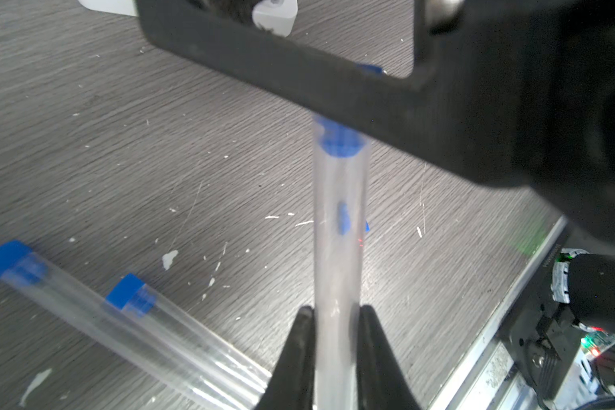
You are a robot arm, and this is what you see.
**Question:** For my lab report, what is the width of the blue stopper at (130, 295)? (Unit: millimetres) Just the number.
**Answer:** 22

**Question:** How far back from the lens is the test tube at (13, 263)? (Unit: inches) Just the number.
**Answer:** 5.1

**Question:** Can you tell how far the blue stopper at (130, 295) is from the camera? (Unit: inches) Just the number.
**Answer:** 5.7

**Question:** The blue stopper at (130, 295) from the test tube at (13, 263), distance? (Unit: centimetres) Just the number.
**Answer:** 5.3

